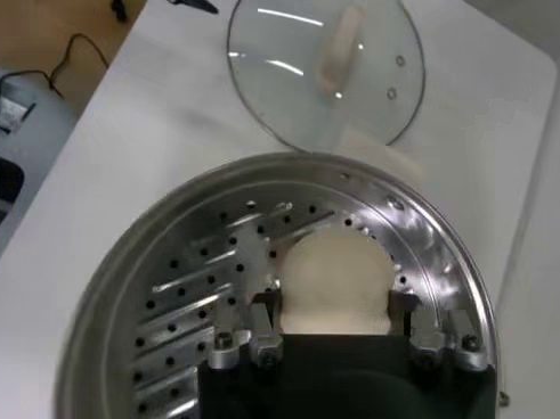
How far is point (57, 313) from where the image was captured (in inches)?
16.72

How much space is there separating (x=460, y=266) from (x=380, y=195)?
0.270 feet

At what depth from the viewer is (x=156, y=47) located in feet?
1.579

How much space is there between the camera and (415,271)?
1.036 ft

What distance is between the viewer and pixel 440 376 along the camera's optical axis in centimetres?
13.5

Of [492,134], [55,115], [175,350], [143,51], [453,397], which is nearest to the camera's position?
[453,397]

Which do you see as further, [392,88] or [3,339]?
[392,88]

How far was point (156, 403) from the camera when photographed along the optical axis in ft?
0.947

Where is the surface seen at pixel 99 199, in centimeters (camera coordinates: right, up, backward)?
(-20.4, 1.1, -44.8)

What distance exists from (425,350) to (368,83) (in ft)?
1.440

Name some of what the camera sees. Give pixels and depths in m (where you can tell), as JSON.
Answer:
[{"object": "steamed baozi", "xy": [334, 285]}, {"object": "perforated tray", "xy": [193, 301], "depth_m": 0.303}]

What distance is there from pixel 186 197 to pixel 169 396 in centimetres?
15.8

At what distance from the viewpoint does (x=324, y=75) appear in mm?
467

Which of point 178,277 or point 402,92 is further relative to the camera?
point 402,92

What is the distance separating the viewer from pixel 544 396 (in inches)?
15.51

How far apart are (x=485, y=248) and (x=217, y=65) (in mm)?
447

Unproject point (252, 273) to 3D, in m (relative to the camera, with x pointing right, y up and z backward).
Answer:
(-0.022, -0.053, -0.313)

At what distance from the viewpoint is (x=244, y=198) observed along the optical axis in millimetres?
321
